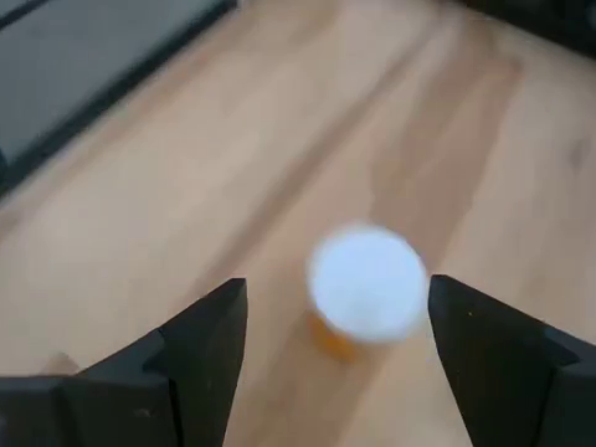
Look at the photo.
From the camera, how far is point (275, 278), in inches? 8.7 in from the camera.
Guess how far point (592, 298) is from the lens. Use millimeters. Depth: 222 mm.
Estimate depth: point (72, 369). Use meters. Its depth is about 0.194 m.
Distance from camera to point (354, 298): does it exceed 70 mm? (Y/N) Y.
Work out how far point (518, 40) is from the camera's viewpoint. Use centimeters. Close to 32.2 cm.
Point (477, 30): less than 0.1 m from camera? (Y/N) N.
